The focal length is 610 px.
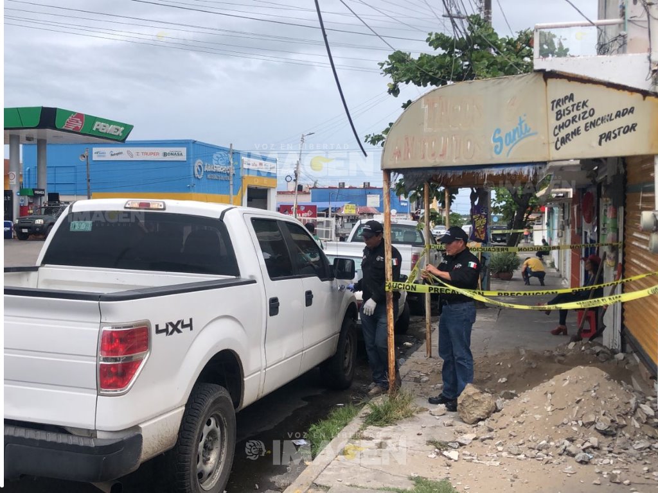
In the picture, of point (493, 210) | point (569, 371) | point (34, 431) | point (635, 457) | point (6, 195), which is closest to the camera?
point (34, 431)

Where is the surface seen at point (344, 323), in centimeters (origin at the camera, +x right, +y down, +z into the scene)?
(17, 85, 679)

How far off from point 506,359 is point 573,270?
6987 mm

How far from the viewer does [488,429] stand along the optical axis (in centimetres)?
522

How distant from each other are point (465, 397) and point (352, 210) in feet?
177

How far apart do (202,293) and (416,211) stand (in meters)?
22.0

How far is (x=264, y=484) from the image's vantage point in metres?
4.55

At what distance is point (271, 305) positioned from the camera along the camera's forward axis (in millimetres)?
4805

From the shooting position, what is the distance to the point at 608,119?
5023 millimetres

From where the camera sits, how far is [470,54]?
11.5m

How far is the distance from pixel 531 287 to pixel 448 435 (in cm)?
1277

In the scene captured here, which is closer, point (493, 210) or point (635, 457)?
point (635, 457)

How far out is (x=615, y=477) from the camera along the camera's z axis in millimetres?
4293

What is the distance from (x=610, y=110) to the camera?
5.02m

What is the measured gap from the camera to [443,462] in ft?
15.5

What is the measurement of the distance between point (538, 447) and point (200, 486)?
2.60m

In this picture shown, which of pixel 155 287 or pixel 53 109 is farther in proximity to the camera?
pixel 53 109

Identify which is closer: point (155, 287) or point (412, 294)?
point (155, 287)

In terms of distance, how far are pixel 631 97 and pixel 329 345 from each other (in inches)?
141

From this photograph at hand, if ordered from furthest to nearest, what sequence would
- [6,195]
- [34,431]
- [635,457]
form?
[6,195] > [635,457] > [34,431]

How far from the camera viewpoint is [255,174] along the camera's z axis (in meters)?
49.8

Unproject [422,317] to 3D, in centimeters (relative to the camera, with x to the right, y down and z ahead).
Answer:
(190, 144, 1245)

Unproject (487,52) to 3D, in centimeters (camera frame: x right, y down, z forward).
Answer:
(302, -369, 1168)
